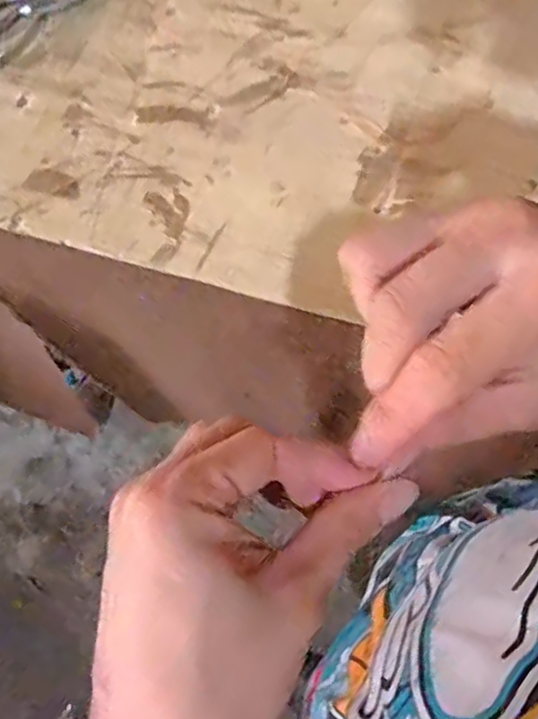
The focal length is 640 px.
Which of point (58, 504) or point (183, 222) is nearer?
point (183, 222)

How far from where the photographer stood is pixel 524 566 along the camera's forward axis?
313 mm

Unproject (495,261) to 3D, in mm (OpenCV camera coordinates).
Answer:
(62, -26, 179)

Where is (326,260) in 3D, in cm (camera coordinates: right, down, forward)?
(4.9, -8.0, 54.8)

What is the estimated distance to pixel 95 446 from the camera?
138.5cm

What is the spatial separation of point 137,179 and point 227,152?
3.16 inches

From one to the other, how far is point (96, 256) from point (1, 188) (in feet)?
0.339

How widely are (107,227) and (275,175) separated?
149 millimetres

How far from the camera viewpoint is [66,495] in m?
1.383

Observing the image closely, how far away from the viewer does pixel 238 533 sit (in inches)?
7.08

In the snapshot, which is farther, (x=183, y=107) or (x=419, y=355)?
(x=183, y=107)

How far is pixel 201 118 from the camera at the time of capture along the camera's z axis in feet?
1.940

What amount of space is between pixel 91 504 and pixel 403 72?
1.069m

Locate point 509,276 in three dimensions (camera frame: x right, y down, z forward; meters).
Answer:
(0.066, -0.022, 0.178)

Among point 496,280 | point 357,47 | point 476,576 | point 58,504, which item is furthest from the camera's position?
point 58,504

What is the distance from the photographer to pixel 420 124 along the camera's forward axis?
57.6 cm

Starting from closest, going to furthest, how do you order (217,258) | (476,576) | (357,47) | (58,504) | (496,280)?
(496,280), (476,576), (217,258), (357,47), (58,504)

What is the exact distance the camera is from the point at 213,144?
0.582m

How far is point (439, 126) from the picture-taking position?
575mm

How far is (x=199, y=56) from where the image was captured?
0.611m

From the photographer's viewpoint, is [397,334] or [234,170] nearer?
[397,334]

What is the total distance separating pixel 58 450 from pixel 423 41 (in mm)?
1098
